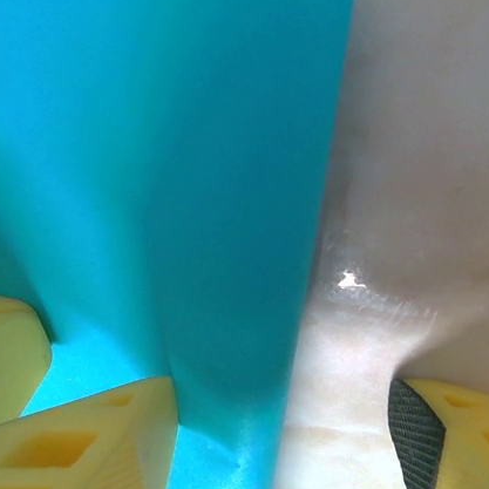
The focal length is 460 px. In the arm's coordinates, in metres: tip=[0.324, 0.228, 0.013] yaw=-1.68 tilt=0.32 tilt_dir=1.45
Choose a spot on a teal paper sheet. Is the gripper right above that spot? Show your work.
Teal paper sheet: at (127, 110)
Spot straight below the gripper: (297, 382)
Error right in the image ≈ -0.030 m
Error up in the image ≈ 0.055 m
Image right, in the arm's axes = (cos(yaw), sin(yaw)) = (cos(-1.68), sin(-1.68)) = (-0.109, -0.994)
Image up, in the arm's axes = (-sin(yaw), cos(yaw)) = (0.994, -0.109)
Move = error right × image right + error up × image up = -0.030 × (-0.109, -0.994) + 0.055 × (0.994, -0.109) = (0.058, 0.024) m
New position = tip + move = (0.324, 0.228) + (0.058, 0.024) = (0.382, 0.252) m
Distance to move = √(0.058² + 0.024²) = 0.063 m
Lined up (within 0.02 m)? 0.063 ≥ 0.02, so no
